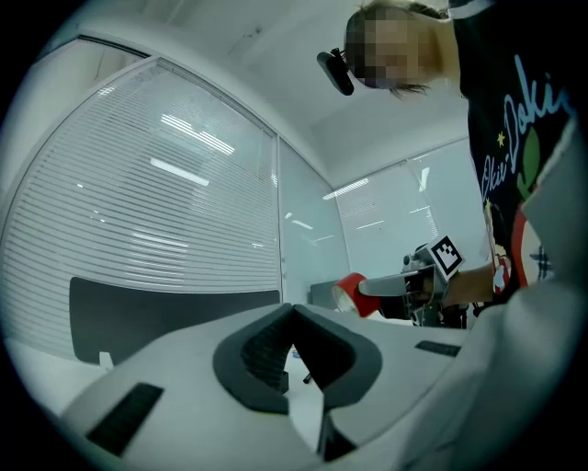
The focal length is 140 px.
From this vantage point, how far off is point x=400, y=134?
It's roughly 1.47 m from the lens.
Does point x=225, y=235 sit beyond the 0.28 m mark from the camera?
yes
Which one is more distant from the lens: point x=339, y=253 or point x=327, y=179?
Point x=327, y=179 is farther.
Need depth of point x=342, y=224 from the camera.
Somewhere near 1.90 m.
